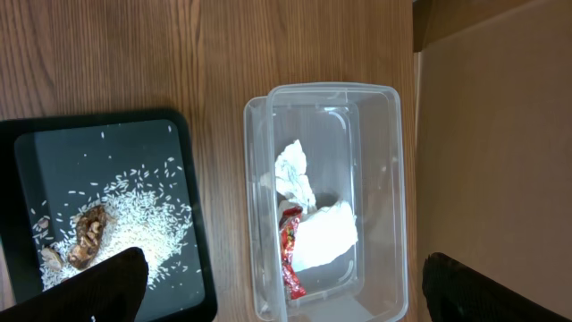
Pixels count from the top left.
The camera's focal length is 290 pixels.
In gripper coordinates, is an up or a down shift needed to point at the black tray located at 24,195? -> down
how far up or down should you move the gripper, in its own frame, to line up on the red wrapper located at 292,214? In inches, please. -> 6.1 in down
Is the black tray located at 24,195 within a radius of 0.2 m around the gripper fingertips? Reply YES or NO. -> NO
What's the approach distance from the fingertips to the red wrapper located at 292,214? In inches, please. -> approx. 9.4 in
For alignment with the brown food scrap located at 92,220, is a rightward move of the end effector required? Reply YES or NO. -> NO
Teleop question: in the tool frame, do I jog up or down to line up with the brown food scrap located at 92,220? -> down
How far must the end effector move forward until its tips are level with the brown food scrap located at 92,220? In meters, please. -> approx. 0.187 m
